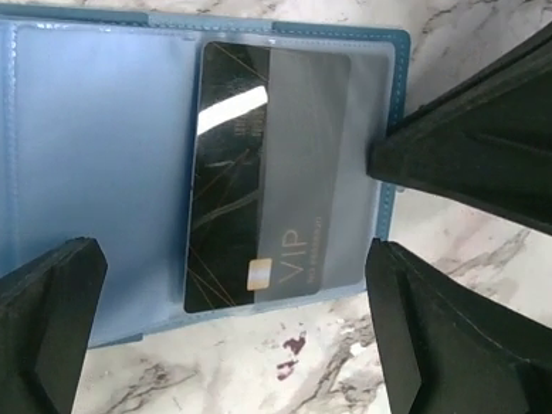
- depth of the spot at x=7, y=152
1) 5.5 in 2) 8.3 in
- 1)
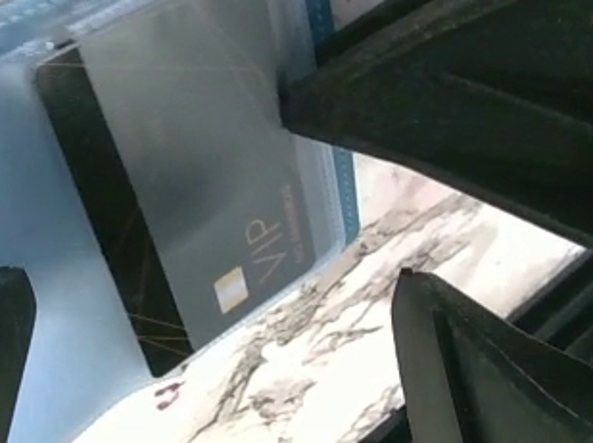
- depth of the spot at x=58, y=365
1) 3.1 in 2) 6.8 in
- 2)
